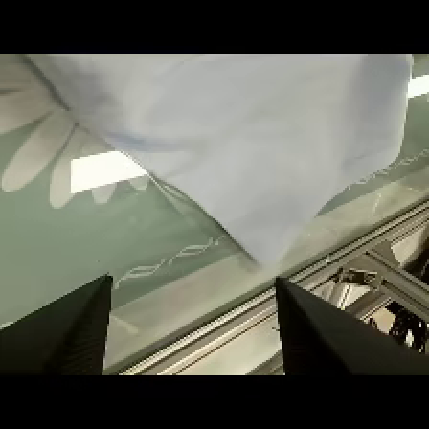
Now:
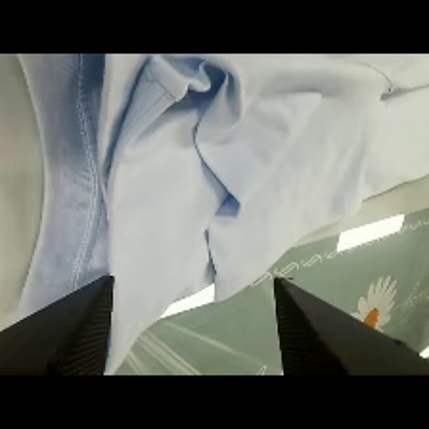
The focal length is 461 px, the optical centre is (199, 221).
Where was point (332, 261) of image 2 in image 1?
out of view
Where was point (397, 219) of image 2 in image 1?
out of view
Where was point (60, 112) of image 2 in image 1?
out of view
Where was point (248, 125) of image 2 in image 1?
out of view
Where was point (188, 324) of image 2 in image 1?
out of view
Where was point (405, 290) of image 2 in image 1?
out of view
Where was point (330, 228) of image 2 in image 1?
out of view
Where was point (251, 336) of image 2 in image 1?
out of view
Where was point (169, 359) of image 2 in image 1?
out of view
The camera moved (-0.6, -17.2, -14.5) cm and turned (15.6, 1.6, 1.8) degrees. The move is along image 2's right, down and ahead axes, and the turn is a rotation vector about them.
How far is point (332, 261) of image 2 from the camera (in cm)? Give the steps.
Same point in image 1: out of view, so can't triangulate
Estimated depth ≈ 42.2 cm
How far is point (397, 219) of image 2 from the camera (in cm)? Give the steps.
Same point in image 1: out of view, so can't triangulate
Estimated depth ≈ 49.0 cm
